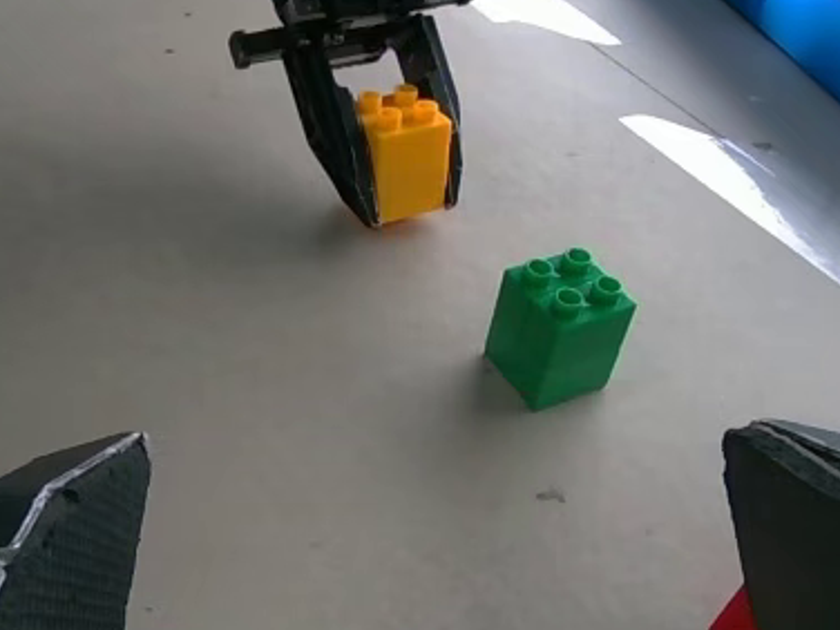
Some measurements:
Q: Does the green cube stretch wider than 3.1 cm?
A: Yes
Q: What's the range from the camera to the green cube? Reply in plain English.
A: From the lens, the green cube is about 26 cm away.
